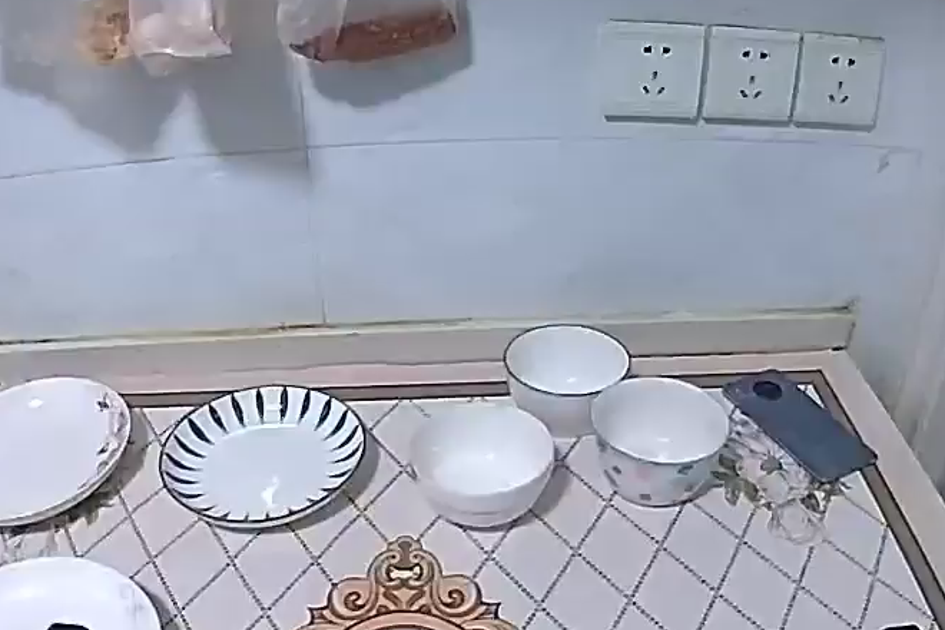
Q: Which side of the image centre is crowded by the blue-streaked plate at <255, 456>, left or right?
A: Left
Q: Ignoring the half of the frame that the blue-streaked plate at <255, 456> is in, which half remains to look at, right or left?
A: Right
